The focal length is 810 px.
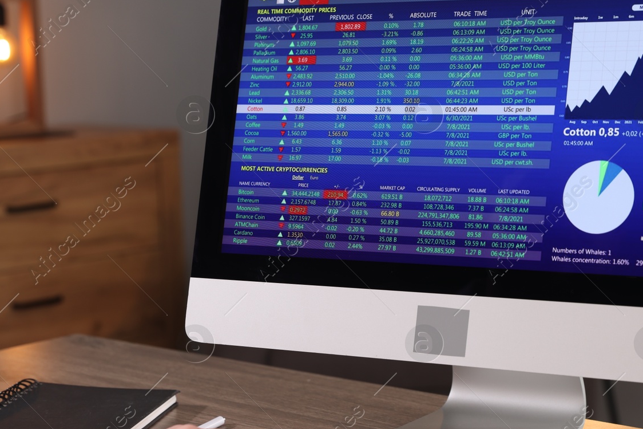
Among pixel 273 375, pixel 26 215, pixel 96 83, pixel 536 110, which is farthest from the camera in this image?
pixel 96 83

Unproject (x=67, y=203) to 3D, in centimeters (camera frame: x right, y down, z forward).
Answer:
(-88, -4, 280)

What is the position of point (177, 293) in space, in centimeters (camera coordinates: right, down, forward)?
(-58, 32, 323)

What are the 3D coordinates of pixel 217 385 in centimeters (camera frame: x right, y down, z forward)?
(-15, 25, 119)

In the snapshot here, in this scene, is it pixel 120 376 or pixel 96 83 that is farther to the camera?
pixel 96 83

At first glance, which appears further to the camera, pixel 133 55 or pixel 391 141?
pixel 133 55

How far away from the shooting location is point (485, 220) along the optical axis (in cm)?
93

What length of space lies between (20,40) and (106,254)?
0.82 meters

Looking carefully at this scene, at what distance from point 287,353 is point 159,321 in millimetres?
614

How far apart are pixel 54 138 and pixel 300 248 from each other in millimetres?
2070

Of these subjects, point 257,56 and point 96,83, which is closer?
point 257,56

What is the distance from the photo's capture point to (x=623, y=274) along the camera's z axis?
87 cm

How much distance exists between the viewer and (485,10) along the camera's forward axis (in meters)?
0.96

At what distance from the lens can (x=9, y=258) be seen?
2.66 metres

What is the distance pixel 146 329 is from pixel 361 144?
2.36m

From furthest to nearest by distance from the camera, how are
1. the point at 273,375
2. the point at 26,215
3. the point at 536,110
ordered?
the point at 26,215, the point at 273,375, the point at 536,110

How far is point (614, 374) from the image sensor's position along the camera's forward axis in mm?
859

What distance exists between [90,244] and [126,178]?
28cm

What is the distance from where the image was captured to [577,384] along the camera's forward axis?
1.00 metres

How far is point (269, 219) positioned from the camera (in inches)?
40.4

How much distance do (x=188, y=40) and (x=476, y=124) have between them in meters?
2.89

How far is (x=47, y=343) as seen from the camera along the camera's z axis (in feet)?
4.71

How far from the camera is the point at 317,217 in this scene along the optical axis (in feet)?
3.29
